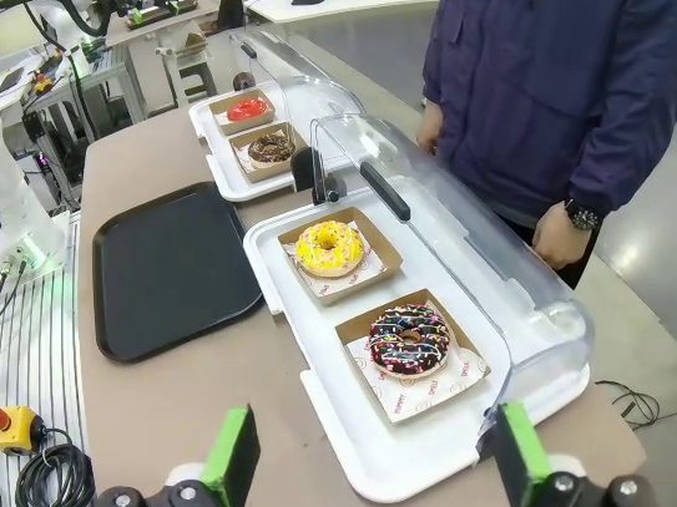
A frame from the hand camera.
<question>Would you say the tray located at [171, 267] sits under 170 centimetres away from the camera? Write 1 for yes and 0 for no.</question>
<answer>1</answer>
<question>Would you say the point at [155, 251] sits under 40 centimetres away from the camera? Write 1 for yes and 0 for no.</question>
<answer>0</answer>
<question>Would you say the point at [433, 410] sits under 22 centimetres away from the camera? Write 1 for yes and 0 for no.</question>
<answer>0</answer>
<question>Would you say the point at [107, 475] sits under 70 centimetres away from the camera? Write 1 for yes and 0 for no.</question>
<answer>1</answer>
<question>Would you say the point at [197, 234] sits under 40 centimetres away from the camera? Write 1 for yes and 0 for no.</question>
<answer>0</answer>
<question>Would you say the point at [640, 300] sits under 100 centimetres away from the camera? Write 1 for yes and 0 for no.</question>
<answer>0</answer>
